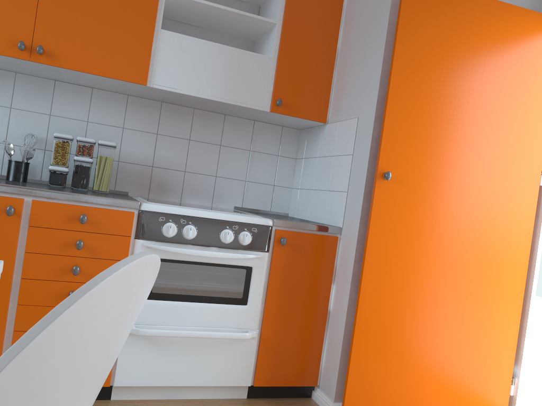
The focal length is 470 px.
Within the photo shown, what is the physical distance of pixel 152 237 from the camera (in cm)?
200

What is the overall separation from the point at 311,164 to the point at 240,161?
0.43m

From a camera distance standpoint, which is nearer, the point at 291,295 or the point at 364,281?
the point at 364,281

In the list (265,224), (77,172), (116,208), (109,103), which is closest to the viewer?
(116,208)

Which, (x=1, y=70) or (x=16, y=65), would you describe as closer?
(x=16, y=65)

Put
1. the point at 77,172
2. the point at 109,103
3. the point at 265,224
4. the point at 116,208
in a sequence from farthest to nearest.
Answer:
1. the point at 109,103
2. the point at 77,172
3. the point at 265,224
4. the point at 116,208

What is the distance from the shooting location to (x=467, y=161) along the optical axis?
2.18 metres

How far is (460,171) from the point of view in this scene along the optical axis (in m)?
2.18

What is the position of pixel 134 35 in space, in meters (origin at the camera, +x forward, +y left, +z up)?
(2.24, 0.58, 0.78)

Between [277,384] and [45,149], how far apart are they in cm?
168

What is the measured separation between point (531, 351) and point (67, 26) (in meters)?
9.29

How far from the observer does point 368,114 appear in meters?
2.23

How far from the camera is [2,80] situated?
2384 mm

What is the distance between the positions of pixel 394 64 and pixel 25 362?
6.60ft

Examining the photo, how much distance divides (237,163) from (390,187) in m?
1.03

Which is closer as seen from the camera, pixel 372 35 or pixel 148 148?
pixel 372 35

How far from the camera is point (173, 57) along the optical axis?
2.32 metres

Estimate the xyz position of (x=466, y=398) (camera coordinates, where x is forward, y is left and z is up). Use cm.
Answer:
(223, -100, -96)

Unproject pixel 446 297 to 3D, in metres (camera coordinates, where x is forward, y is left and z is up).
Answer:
(2.18, -0.88, -0.46)

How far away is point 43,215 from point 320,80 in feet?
5.14

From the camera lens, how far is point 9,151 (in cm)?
221

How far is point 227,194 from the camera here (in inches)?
110

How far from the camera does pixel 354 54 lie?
244cm
